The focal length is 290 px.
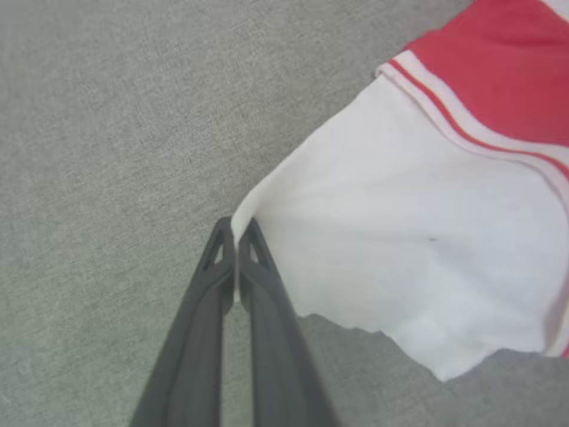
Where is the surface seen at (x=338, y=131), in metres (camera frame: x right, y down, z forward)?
(0.024, -0.038, 0.137)

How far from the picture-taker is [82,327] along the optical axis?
0.131 meters

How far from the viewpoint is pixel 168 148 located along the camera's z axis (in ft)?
0.466

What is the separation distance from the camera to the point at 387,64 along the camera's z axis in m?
0.144

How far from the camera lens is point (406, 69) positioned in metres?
0.142

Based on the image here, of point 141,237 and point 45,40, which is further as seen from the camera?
point 45,40

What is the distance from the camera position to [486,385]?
132 millimetres

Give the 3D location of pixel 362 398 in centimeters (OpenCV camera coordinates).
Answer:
(3.3, 8.0, 13.0)

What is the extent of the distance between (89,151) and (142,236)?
5.8 cm

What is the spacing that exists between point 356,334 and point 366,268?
2.9cm

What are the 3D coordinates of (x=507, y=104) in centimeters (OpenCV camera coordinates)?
(9.9, -4.9, 13.6)

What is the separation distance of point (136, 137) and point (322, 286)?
0.392 feet

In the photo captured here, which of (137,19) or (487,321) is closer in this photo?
(487,321)

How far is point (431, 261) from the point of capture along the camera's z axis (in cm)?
12.9

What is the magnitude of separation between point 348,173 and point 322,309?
0.062 metres

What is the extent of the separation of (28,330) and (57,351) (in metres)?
0.021

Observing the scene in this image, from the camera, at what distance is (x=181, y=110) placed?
14.5 centimetres

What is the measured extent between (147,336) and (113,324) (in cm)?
1.8

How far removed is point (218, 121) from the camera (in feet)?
0.472

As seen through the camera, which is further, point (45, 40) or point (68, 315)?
point (45, 40)

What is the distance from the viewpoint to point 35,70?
0.153 metres
